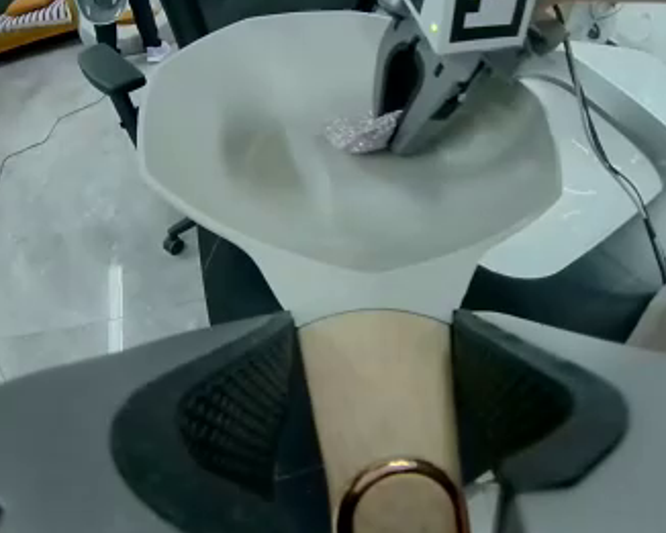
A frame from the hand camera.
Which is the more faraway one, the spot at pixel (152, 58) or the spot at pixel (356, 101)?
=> spot at pixel (152, 58)
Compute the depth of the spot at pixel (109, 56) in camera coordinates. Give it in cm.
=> 47.6
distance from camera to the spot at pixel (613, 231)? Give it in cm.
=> 25.3
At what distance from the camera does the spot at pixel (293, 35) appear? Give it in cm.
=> 25.5
